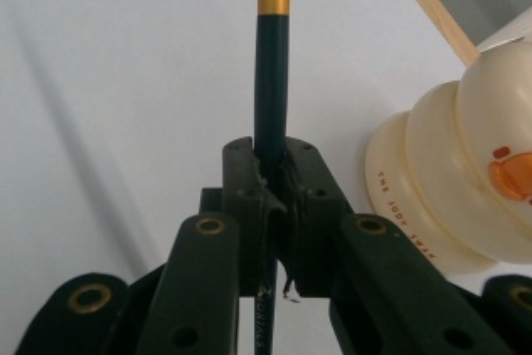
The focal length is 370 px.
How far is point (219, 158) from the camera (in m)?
0.193
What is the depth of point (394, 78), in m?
0.289
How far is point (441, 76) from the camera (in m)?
0.318
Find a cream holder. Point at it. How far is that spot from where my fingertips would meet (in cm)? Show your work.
Where the fingertips would meet: pixel (262, 174), depth ≈ 11.2 cm
Cream holder: pixel (478, 165), depth ≈ 15.7 cm
Forward = object depth − fingertip depth = 15.7 − 11.2 = 4.5 cm
Right of the fingertips ≈ 9.7 cm
Down from the fingertips ≈ -0.1 cm
Total distance = √(forward² + right² + down²) = √(4.5² + 9.7² + (-0.1)²) = 10.7 cm
